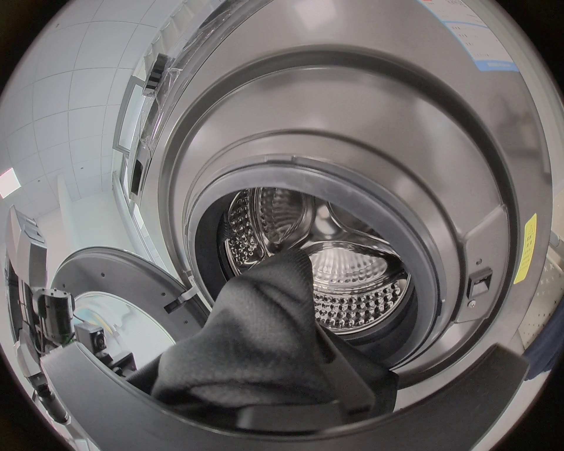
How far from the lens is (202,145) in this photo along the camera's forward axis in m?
0.127

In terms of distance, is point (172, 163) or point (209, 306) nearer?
point (172, 163)

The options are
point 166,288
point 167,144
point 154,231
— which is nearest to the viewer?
point 167,144

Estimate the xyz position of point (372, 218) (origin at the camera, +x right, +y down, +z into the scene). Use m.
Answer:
(0.053, -0.004, 0.081)

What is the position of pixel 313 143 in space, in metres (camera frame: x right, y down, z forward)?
(0.019, -0.051, 0.087)

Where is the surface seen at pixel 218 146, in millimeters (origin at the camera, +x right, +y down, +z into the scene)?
(-56, -70, 120)

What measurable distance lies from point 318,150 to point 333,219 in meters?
0.319

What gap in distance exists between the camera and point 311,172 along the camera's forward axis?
8.8 centimetres

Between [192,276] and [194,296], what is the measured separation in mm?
44

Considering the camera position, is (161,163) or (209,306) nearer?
(161,163)

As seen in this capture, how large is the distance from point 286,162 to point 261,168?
19mm

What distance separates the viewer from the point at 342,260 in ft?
1.414

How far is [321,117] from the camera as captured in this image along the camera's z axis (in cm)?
7.8

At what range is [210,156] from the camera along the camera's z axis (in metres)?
0.129

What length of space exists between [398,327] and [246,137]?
0.273 meters

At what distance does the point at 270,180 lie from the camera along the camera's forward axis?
102 mm

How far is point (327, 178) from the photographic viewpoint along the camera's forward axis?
85mm

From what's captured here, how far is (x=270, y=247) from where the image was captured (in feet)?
1.685

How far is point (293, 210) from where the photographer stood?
1.437 feet

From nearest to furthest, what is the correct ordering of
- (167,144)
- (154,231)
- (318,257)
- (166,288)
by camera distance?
(167,144)
(166,288)
(154,231)
(318,257)

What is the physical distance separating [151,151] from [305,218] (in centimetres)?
36.9

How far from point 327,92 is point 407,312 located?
235mm

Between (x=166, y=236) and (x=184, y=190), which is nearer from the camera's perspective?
(x=184, y=190)
